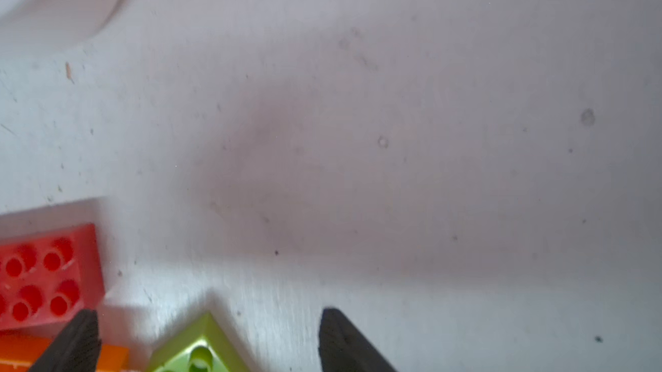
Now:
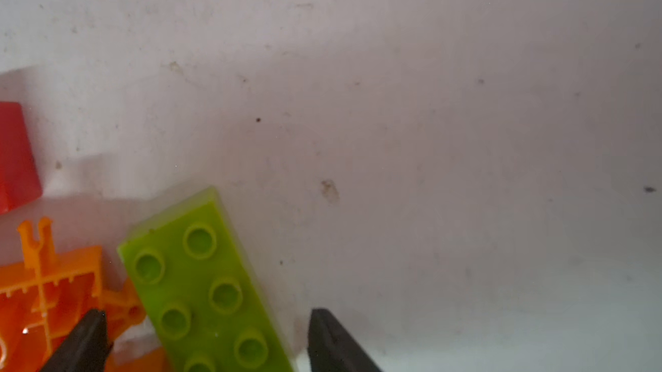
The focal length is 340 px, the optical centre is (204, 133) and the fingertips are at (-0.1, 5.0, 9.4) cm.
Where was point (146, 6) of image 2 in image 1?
[194, 159]
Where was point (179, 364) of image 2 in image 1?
out of view
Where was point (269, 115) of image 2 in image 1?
[285, 249]
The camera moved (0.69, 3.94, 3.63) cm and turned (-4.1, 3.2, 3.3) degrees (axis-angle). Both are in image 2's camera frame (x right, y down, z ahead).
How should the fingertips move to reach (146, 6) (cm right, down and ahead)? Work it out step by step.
In image 1: (194, 159)
Lens distortion: small, but non-square pixels can throw off triangulation
Depth ≈ 11.2 cm
Right of the camera ≈ -1.9 cm
Down from the camera ≈ -3.9 cm
Offset = (right, down, depth) - fingertips = (-1.9, -3.9, 11.2) - (-0.1, 5.0, 9.4) = (-1.8, -8.9, 1.8) cm
Is that point where the fingertips would close? no
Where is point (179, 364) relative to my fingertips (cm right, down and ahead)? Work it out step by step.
In image 1: out of view, so can't triangulate
Depth ≈ 9.8 cm
Right of the camera ≈ -0.7 cm
Down from the camera ≈ 6.3 cm
Offset = (right, down, depth) - fingertips = (-0.7, 6.3, 9.8) - (-0.1, 5.0, 9.4) = (-0.6, 1.3, 0.4) cm
Is that point where the fingertips would close? maybe
